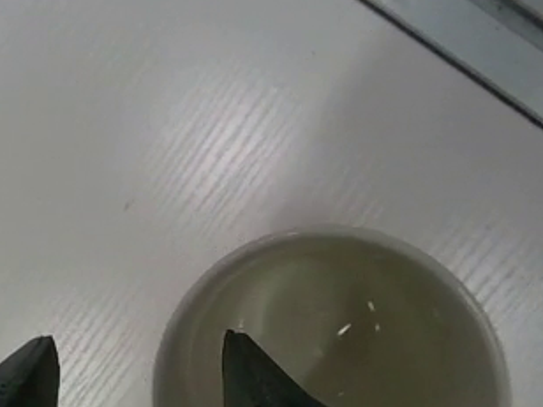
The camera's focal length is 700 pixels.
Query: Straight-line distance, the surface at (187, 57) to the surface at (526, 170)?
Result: About 12.9 cm.
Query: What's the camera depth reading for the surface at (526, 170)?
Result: Maybe 26.5 cm.
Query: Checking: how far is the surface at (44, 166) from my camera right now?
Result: The surface at (44, 166) sits about 26.2 cm away.
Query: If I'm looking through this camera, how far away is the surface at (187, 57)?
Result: Around 26.4 cm.
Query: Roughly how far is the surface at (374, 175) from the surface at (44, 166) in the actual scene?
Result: approx 12.4 cm
